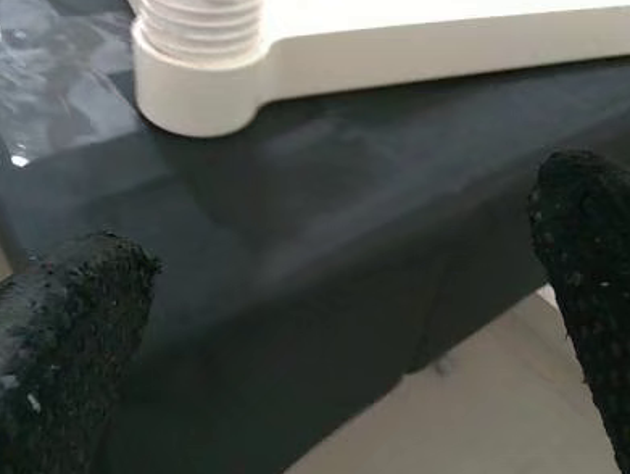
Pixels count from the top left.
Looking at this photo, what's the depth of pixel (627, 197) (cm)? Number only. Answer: 8.3
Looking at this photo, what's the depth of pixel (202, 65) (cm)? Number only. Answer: 25.4
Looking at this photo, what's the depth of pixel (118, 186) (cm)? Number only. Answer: 25.0
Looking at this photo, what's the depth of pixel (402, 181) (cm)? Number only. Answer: 28.2
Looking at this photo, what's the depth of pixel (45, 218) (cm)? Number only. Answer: 23.5
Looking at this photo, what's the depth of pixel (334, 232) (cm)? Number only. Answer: 25.5
